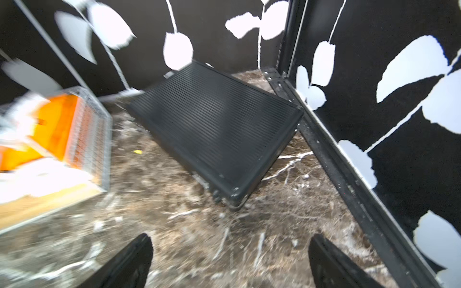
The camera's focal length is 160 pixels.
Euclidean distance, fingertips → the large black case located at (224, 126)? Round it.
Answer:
about 8 in
